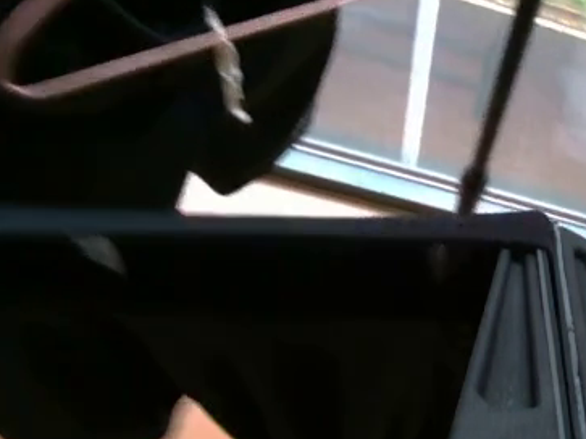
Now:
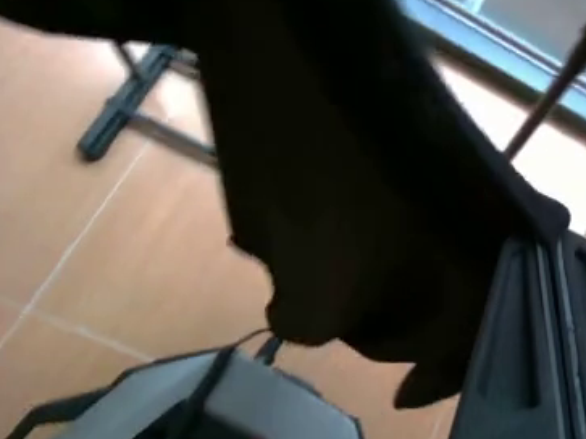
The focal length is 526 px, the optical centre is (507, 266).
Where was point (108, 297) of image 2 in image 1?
out of view
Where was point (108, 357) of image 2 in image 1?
out of view
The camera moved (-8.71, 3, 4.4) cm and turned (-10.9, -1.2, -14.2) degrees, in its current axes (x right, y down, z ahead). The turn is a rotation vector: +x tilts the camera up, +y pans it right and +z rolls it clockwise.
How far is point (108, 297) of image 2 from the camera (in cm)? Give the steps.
Same point in image 1: out of view, so can't triangulate
Estimated depth ≈ 103.4 cm
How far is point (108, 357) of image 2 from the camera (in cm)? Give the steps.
Same point in image 1: out of view, so can't triangulate
Estimated depth ≈ 100.7 cm
